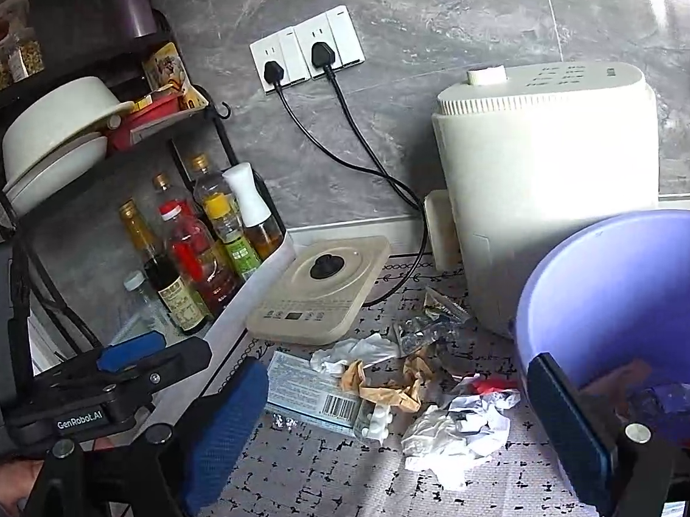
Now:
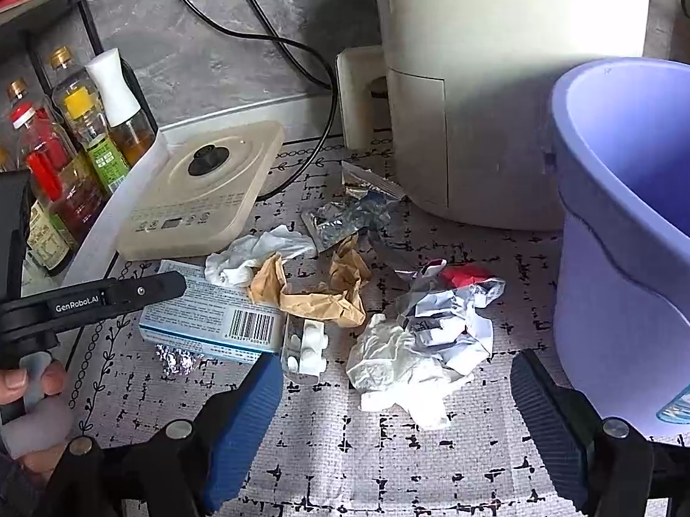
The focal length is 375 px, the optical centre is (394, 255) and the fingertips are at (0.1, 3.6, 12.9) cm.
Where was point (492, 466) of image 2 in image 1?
out of view
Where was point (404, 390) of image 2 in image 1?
[436, 459]
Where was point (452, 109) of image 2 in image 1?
[496, 258]
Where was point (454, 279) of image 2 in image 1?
[479, 388]
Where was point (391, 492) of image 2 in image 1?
out of view
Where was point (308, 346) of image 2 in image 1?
[376, 420]
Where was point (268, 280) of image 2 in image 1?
[354, 376]
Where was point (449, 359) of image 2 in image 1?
[470, 443]
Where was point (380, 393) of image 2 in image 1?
[418, 458]
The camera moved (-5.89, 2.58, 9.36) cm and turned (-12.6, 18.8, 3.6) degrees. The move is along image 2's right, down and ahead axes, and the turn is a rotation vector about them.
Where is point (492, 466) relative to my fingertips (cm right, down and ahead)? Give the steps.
Same point in image 1: out of view, so can't triangulate
Depth ≈ 18.7 cm
Right of the camera ≈ 5.7 cm
Down from the camera ≈ 12.2 cm
From the fingertips = (right, down, depth) - fingertips = (5.7, 12.2, 18.7) - (0.1, 3.6, 12.9) = (5.6, 8.6, 5.8) cm
Would closing now pinch that exact spot? no
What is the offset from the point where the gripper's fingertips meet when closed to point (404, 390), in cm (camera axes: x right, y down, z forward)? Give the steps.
Same point in image 1: (436, 459)
Lens distortion: too large to triangulate
Depth ≈ 20.7 cm
Right of the camera ≈ 0.6 cm
Down from the camera ≈ 7.8 cm
From the fingertips = (right, down, depth) - fingertips = (0.6, 7.8, 20.7) - (0.1, 3.6, 12.9) = (0.5, 4.2, 7.8) cm
Would closing now pinch that exact spot? no
